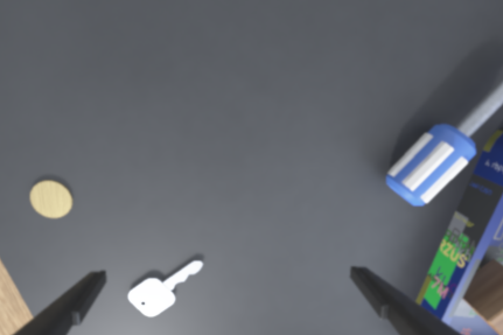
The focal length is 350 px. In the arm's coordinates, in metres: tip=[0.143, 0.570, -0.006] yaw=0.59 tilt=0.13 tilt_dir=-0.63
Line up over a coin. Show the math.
Coin: pixel (51, 199)
Spot straight below the gripper: (218, 187)
Error right in the picture ≈ -0.099 m
Error up in the picture ≈ -0.005 m
Picture right, in the arm's axes = (cos(yaw), sin(yaw)) = (cos(0.59), sin(0.59)) = (0.831, 0.556)
Picture up, in the arm's axes = (-sin(yaw), cos(yaw)) = (-0.556, 0.831)
Move = error right × picture right + error up × picture up = -0.099 × (0.831, 0.556) + (-0.005) × (-0.556, 0.831) = (-0.079, -0.059) m
Target = tip + move = (0.143, 0.570) + (-0.079, -0.059) = (0.064, 0.511) m
Length of the move = √((-0.079)² + (-0.059)²) = 0.099 m
Lined up to begin with (within 0.02 m)? 0.099 ≥ 0.02, so no
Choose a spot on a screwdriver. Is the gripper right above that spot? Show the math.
Screwdriver: pixel (455, 142)
Spot straight below the gripper: (218, 187)
Error right in the picture ≈ 0.127 m
Error up in the picture ≈ 0.031 m
Picture right, in the arm's axes = (cos(yaw), sin(yaw)) = (cos(0.59), sin(0.59)) = (0.831, 0.556)
Picture up, in the arm's axes = (-sin(yaw), cos(yaw)) = (-0.556, 0.831)
Move = error right × picture right + error up × picture up = 0.127 × (0.831, 0.556) + 0.031 × (-0.556, 0.831) = (0.088, 0.096) m
Target = tip + move = (0.143, 0.570) + (0.088, 0.096) = (0.231, 0.666) m
Length of the move = √(0.088² + 0.096²) = 0.130 m
Lined up (within 0.02 m)? 0.130 ≥ 0.02, so no
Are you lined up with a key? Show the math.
Key: pixel (160, 290)
Spot straight below the gripper: (218, 187)
Error right in the picture ≈ -0.040 m
Error up in the picture ≈ -0.072 m
Picture right, in the arm's axes = (cos(yaw), sin(yaw)) = (cos(0.59), sin(0.59)) = (0.831, 0.556)
Picture up, in the arm's axes = (-sin(yaw), cos(yaw)) = (-0.556, 0.831)
Move = error right × picture right + error up × picture up = -0.040 × (0.831, 0.556) + (-0.072) × (-0.556, 0.831) = (0.007, -0.082) m
Target = tip + move = (0.143, 0.570) + (0.007, -0.082) = (0.150, 0.488) m
Length of the move = √(0.007² + (-0.082)²) = 0.082 m
Lined up (within 0.02 m)? 0.082 ≥ 0.02, so no
